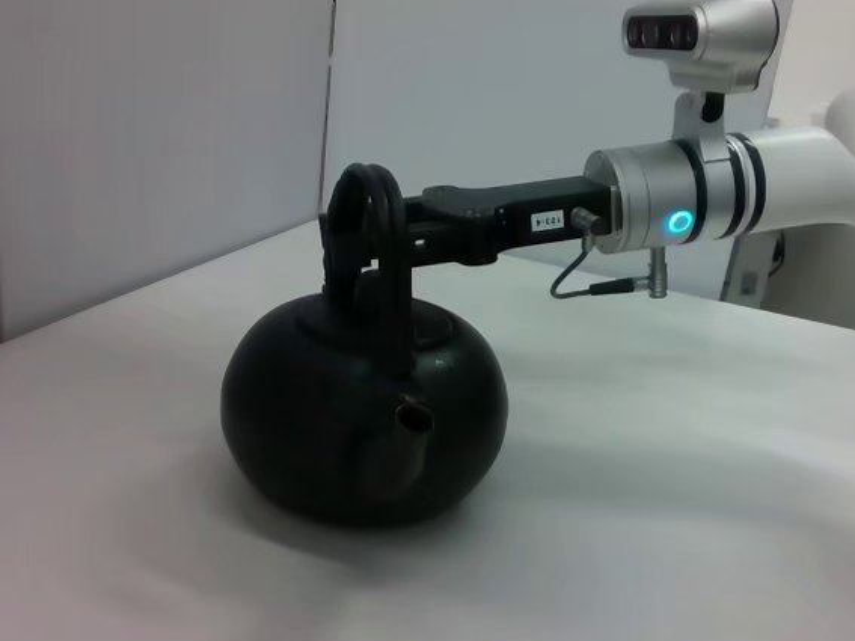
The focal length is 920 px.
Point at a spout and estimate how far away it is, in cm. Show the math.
Position in the image: (394, 462)
Edges: (381, 439), (422, 471)
Apparent size = √((422 − 381)² + (471 − 439)²) = 52 px
Real size ≈ 2.1 cm
Distance from the camera = focal length × real size ÷ apparent size = 920 × 2.1 ÷ 52 = 37.2 cm
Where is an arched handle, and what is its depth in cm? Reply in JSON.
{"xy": [367, 205], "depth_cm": 38.6}
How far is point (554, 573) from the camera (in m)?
0.400
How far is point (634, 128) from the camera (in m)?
0.804
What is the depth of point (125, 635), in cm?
33.3
